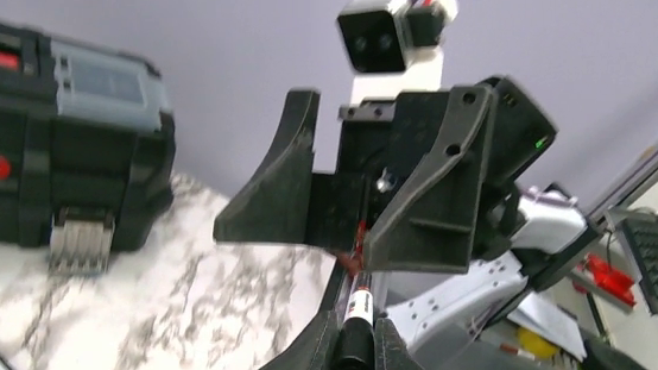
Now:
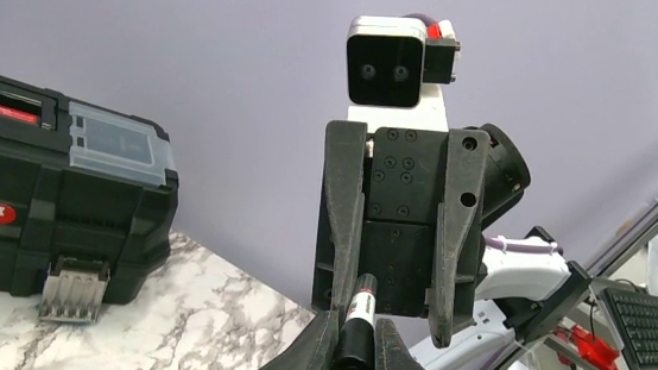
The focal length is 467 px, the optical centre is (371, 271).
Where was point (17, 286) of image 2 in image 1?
[24, 238]
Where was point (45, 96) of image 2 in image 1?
[24, 38]
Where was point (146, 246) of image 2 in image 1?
[148, 194]
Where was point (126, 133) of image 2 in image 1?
[115, 74]
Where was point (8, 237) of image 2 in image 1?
[7, 191]
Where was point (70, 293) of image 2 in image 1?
[77, 245]
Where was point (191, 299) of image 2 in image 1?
[200, 243]
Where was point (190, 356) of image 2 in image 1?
[203, 301]
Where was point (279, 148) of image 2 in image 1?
[279, 80]
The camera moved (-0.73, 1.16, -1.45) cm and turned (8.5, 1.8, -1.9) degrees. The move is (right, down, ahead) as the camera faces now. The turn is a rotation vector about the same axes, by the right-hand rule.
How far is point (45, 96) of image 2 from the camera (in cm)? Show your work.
Same point in image 1: (24, 38)
Lens distortion: small
With the camera's turn undone = (24, 38) rotated by (-8.5, -1.8, 1.9) degrees = (30, 104)
Parallax in x = 30 − 45 = -15 px
Pixels from centre = 30 − 371 = -341 px
Depth = (focal length × move right − pixels from centre × move ahead) ÷ parallax = (467 × (-0.73) − (-341) × (-1.45)) ÷ (-15) = (-340.91 − 494.45) ÷ (-15) = -835.36 ÷ (-15) = 55.7 cm
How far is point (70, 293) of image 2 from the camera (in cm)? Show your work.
Same point in image 1: (77, 245)
Lens distortion: small
With the camera's turn undone = (77, 245) rotated by (-8.5, -1.8, 1.9) degrees = (56, 304)
Parallax in x = 56 − 70 = -14 px
Pixels from centre = 56 − 371 = -315 px
Depth = (focal length × move right − pixels from centre × move ahead) ÷ parallax = (467 × (-0.73) − (-315) × (-1.45)) ÷ (-14) = (-340.91 − 456.75) ÷ (-14) = -797.66 ÷ (-14) = 57.0 cm
